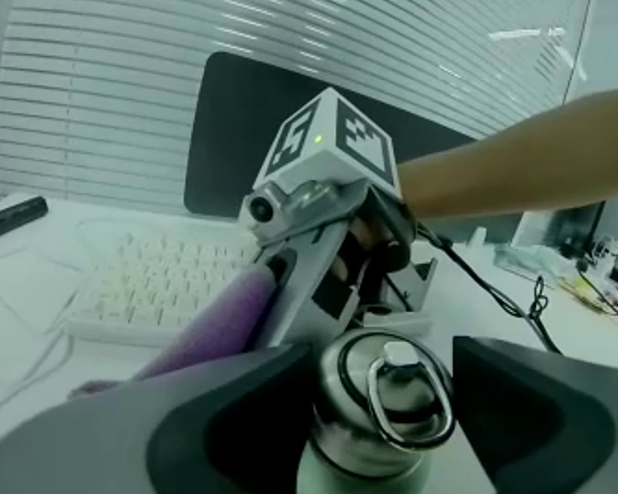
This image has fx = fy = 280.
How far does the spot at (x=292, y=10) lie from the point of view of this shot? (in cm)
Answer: 35.4 centimeters
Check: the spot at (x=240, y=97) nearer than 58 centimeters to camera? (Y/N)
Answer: Y
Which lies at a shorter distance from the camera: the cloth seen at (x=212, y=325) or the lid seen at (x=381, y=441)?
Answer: The lid
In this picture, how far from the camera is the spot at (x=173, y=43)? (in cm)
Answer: 35.0 centimeters
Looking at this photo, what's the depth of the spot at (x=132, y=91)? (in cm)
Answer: 37.0 centimeters
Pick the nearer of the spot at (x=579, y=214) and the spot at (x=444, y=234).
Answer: The spot at (x=444, y=234)
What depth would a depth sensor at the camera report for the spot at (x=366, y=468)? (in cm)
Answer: 8.5 centimeters
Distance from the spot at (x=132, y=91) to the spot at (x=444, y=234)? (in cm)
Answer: 65.8 centimeters
